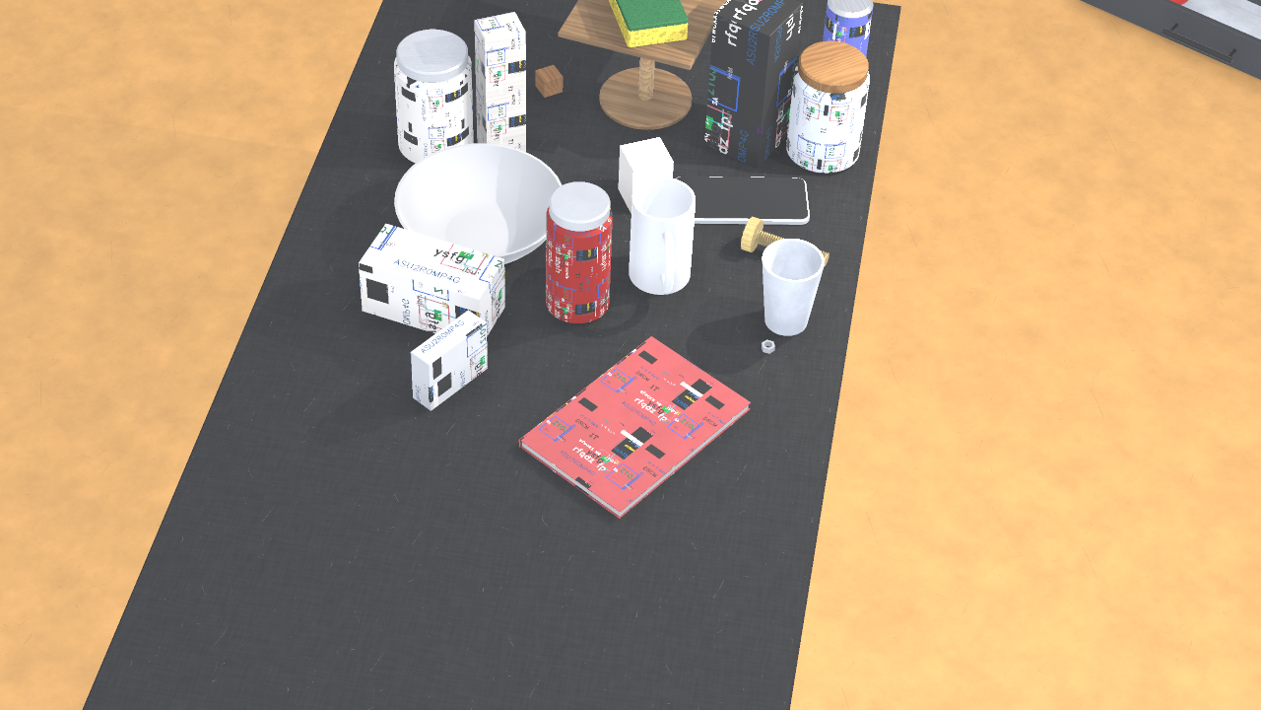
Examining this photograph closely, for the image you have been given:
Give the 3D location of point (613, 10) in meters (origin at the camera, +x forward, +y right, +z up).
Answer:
(2.522, -0.020, 0.391)

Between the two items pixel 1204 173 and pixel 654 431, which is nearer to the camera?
pixel 654 431

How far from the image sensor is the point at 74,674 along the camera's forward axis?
116.80 inches

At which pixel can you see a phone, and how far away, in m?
[749,199], 2.517 m

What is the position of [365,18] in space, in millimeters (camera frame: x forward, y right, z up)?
(3952, -472, 598)

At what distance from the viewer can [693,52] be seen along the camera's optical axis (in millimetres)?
2480

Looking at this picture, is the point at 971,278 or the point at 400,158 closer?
the point at 400,158

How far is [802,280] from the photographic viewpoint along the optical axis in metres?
2.312

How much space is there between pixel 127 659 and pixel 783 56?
3.223 feet

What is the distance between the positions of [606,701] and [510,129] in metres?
0.762

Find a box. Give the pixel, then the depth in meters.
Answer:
(752,77), 2.480 meters

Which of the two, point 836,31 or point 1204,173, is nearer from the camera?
point 836,31

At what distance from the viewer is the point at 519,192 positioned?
249.9 cm

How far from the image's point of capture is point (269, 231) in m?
3.567

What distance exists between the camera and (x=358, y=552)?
216.1 cm

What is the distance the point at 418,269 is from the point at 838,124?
51.8 centimetres

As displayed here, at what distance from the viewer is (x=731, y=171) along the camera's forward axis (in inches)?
100.87

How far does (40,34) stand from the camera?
12.770ft

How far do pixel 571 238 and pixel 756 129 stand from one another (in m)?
0.343
